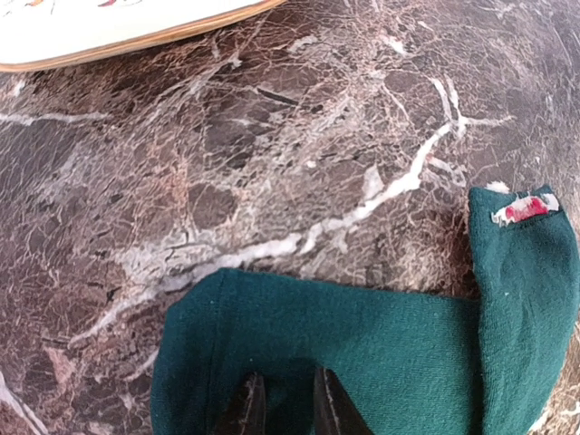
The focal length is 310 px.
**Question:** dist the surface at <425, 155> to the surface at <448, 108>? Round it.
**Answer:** 3 cm

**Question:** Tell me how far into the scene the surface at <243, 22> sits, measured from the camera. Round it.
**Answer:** 12 cm

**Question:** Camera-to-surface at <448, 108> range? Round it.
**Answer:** 12 cm

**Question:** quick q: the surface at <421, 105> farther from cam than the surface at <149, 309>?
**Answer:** Yes

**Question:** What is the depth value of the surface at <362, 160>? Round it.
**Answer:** 11 cm

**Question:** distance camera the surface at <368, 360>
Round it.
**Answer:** 10 cm

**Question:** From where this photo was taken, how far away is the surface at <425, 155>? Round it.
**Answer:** 12 cm

